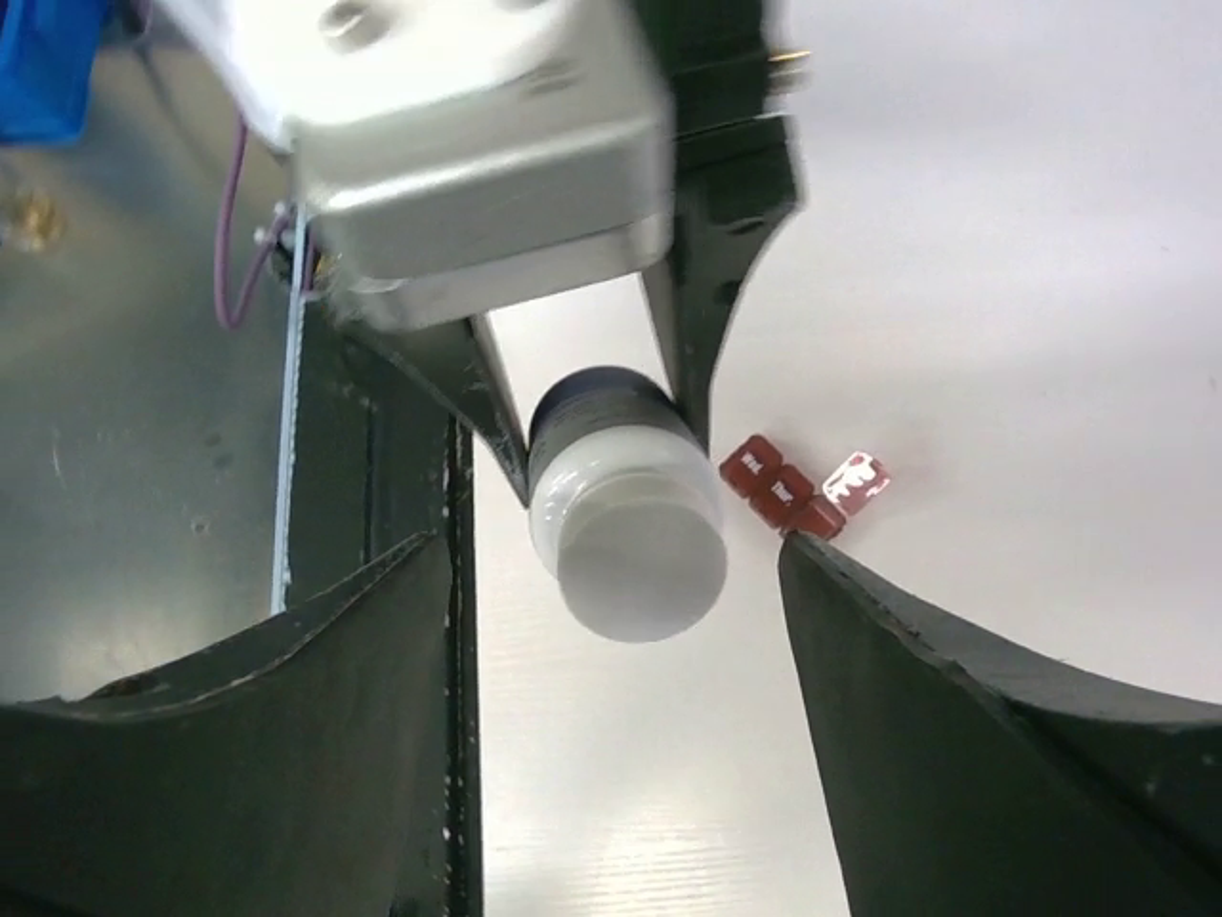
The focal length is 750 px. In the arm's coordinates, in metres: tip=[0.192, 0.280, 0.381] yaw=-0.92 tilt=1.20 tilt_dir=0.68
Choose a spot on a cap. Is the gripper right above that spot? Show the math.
Cap: pixel (631, 545)
Spot straight below the gripper: (620, 565)
Error right in the image: about 0.003 m
Error up in the image: about 0.004 m
Image right, in the arm's axes = (cos(yaw), sin(yaw)) = (cos(-0.92), sin(-0.92)) = (0.606, -0.796)
Image up, in the arm's axes = (-sin(yaw), cos(yaw)) = (0.796, 0.606)
Move = error right * image right + error up * image up = 0.003 * (0.606, -0.796) + 0.004 * (0.796, 0.606) = (0.005, 0.000) m
New position = tip + move = (0.192, 0.280) + (0.005, 0.000) = (0.197, 0.280) m
Length of the move = sqrt(0.005^2 + 0.000^2) = 0.005 m
Lined up (within 0.02 m)? 0.005 < 0.02, so yes
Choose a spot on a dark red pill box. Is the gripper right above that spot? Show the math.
Dark red pill box: pixel (787, 486)
Spot straight below the gripper: (620, 565)
Error right in the image: about 0.090 m
Error up in the image: about 0.106 m
Image right, in the arm's axes = (cos(yaw), sin(yaw)) = (cos(-0.92), sin(-0.92)) = (0.606, -0.796)
Image up, in the arm's axes = (-sin(yaw), cos(yaw)) = (0.796, 0.606)
Move = error right * image right + error up * image up = 0.090 * (0.606, -0.796) + 0.106 * (0.796, 0.606) = (0.139, -0.007) m
New position = tip + move = (0.192, 0.280) + (0.139, -0.007) = (0.331, 0.273) m
Length of the move = sqrt(0.139^2 + (-0.007)^2) = 0.139 m
Lined up (within 0.02 m)? 0.139 >= 0.02, so no
